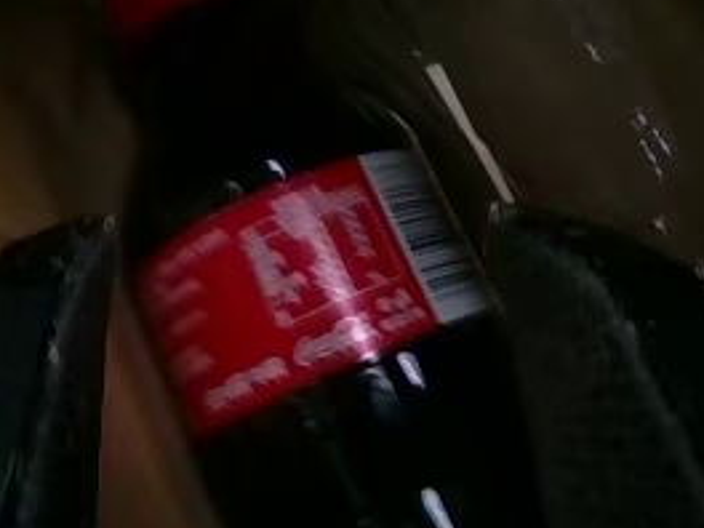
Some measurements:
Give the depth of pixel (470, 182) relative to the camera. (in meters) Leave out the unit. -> 0.170
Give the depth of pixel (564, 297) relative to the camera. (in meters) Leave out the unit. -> 0.083
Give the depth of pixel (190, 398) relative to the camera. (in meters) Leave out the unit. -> 0.144
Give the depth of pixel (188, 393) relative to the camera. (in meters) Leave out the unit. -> 0.145
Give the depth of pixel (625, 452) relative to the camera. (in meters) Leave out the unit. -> 0.073
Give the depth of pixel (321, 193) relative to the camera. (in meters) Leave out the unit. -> 0.147
